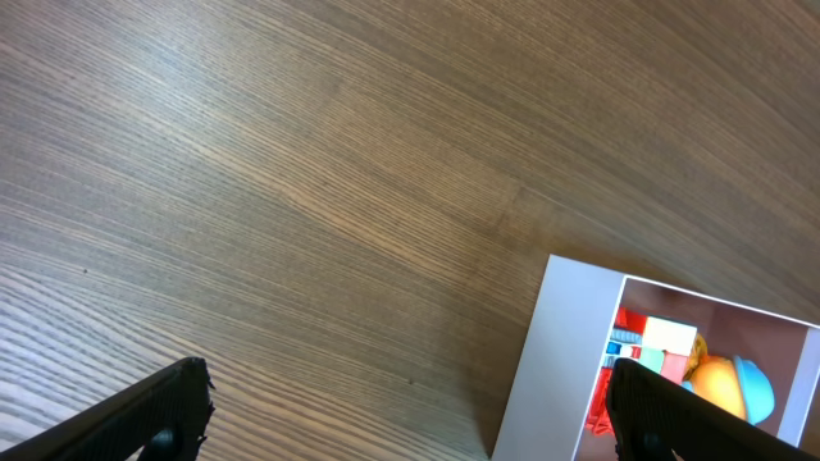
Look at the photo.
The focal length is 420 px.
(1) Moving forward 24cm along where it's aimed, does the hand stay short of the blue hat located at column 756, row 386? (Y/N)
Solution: N
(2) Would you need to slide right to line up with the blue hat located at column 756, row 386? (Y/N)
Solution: Y
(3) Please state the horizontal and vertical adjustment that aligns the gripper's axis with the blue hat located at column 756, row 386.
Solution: right: 28.2cm, down: 18.8cm
